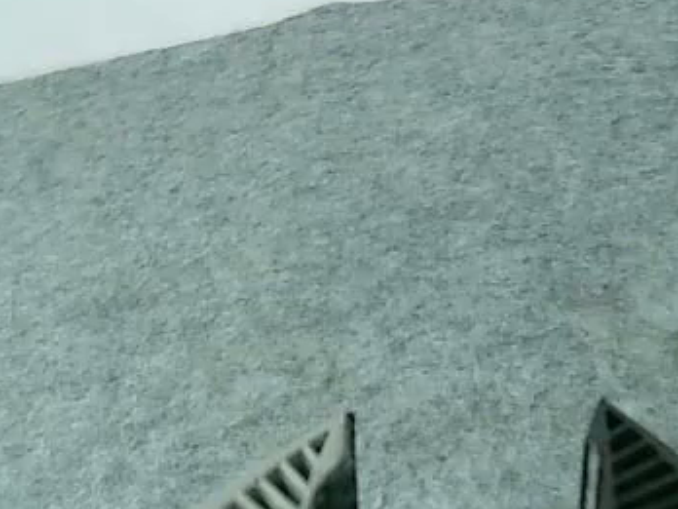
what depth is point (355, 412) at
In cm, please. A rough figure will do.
27 centimeters.
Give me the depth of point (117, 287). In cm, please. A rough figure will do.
35 centimeters.
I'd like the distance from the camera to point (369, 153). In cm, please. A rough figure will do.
37 centimeters.
